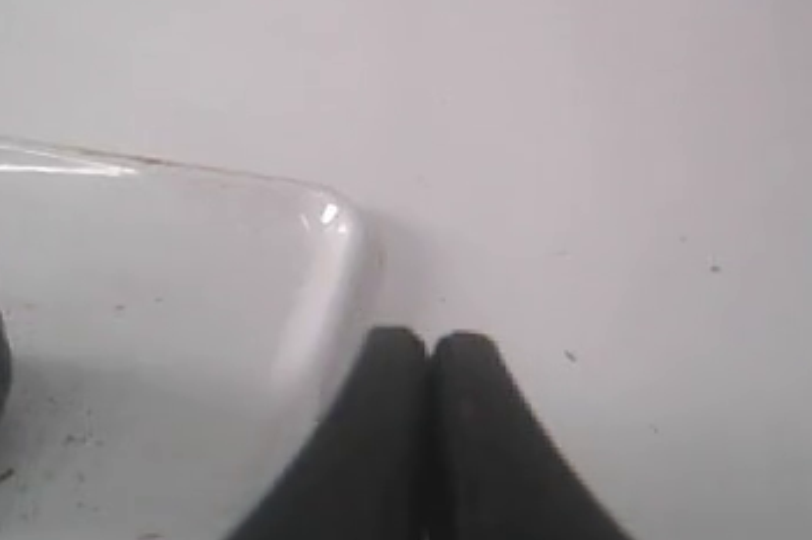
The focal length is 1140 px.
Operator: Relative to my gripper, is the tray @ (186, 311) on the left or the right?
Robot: left
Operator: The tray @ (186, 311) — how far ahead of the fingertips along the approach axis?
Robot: roughly 0.232 m
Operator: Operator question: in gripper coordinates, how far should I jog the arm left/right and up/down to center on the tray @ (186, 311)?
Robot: left: 0.077 m, then down: 0.123 m
